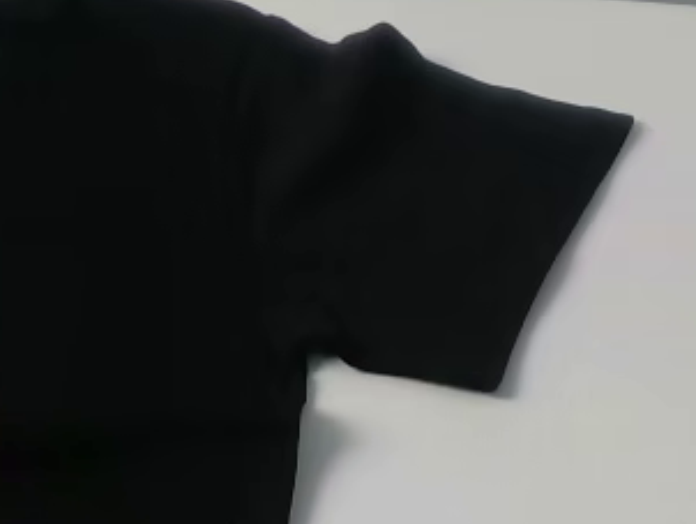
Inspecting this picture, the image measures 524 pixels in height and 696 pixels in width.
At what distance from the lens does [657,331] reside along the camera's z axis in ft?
1.672

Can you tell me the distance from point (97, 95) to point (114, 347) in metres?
0.146

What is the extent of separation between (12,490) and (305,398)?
0.105 meters

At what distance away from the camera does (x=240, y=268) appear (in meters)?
0.524

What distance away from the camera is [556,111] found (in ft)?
1.958

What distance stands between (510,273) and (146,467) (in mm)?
162

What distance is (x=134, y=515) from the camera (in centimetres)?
43.6

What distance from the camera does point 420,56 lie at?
0.616 meters

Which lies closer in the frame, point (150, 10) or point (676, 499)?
point (676, 499)

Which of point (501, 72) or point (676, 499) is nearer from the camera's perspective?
point (676, 499)

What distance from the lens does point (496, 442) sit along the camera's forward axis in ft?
1.537

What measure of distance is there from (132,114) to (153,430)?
174mm

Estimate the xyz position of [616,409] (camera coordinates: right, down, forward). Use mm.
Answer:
(93, 51, 481)

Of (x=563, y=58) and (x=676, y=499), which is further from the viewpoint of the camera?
(x=563, y=58)

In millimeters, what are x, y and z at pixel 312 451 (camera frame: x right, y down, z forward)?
(-12, 63, 462)

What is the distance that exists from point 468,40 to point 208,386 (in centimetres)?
23.7

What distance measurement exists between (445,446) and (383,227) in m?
0.110

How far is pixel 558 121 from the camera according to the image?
0.593 meters

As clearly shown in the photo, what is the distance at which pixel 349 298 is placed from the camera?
1.688 ft

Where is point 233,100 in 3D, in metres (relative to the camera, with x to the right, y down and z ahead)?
(-0.048, -0.068, 0.595)

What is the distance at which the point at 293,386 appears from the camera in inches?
18.96
